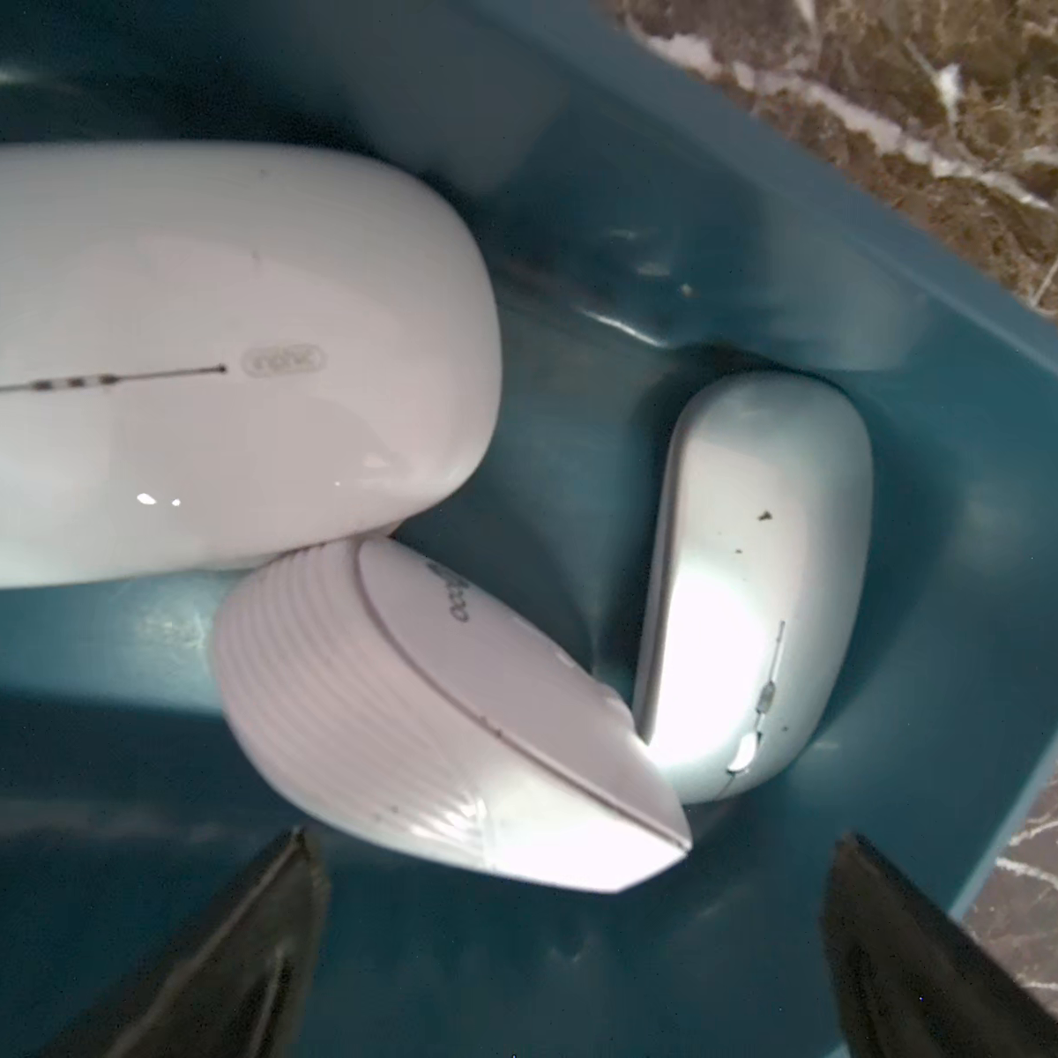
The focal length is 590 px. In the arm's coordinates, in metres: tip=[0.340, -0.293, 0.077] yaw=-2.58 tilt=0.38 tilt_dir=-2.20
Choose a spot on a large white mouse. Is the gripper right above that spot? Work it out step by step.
Large white mouse: pixel (108, 367)
Going straight down, the gripper lands at: (564, 849)
Gap right in the picture ≈ -0.055 m
Gap up in the picture ≈ 0.072 m
Picture right, in the arm's axes = (cos(yaw), sin(yaw)) = (cos(-2.58), sin(-2.58)) = (-0.846, -0.533)
Picture up, in the arm's axes = (-sin(yaw), cos(yaw)) = (0.533, -0.846)
Move = gap right × picture right + gap up × picture up = -0.055 × (-0.846, -0.533) + 0.072 × (0.533, -0.846) = (0.085, -0.032) m
New position = tip + move = (0.340, -0.293) + (0.085, -0.032) = (0.425, -0.325) m
Length of the move = √(0.085² + (-0.032)²) = 0.091 m
Lined up (within 0.02 m)? 0.091 ≥ 0.02, so no
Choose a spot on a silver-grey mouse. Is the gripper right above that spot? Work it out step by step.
Silver-grey mouse: pixel (758, 567)
Going straight down, the gripper lands at: (564, 849)
Gap right in the picture ≈ 0.058 m
Gap up in the picture ≈ 0.027 m
Picture right, in the arm's axes = (cos(yaw), sin(yaw)) = (cos(-2.58), sin(-2.58)) = (-0.846, -0.533)
Picture up, in the arm's axes = (-sin(yaw), cos(yaw)) = (0.533, -0.846)
Move = gap right × picture right + gap up × picture up = 0.058 × (-0.846, -0.533) + 0.027 × (0.533, -0.846) = (-0.035, -0.054) m
New position = tip + move = (0.340, -0.293) + (-0.035, -0.054) = (0.305, -0.347) m
Length of the move = √((-0.035)² + (-0.054)²) = 0.064 m
Lined up (within 0.02 m)? 0.064 ≥ 0.02, so no
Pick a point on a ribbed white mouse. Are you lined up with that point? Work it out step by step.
Ribbed white mouse: pixel (428, 715)
Going straight down, the gripper lands at: (564, 849)
Gap right in the picture ≈ -0.019 m
Gap up in the picture ≈ 0.025 m
Picture right, in the arm's axes = (cos(yaw), sin(yaw)) = (cos(-2.58), sin(-2.58)) = (-0.846, -0.533)
Picture up, in the arm's axes = (-sin(yaw), cos(yaw)) = (0.533, -0.846)
Move = gap right × picture right + gap up × picture up = -0.019 × (-0.846, -0.533) + 0.025 × (0.533, -0.846) = (0.029, -0.011) m
New position = tip + move = (0.340, -0.293) + (0.029, -0.011) = (0.369, -0.304) m
Length of the move = √(0.029² + (-0.011)²) = 0.031 m
Lined up (within 0.02 m)? 0.031 ≥ 0.02, so no
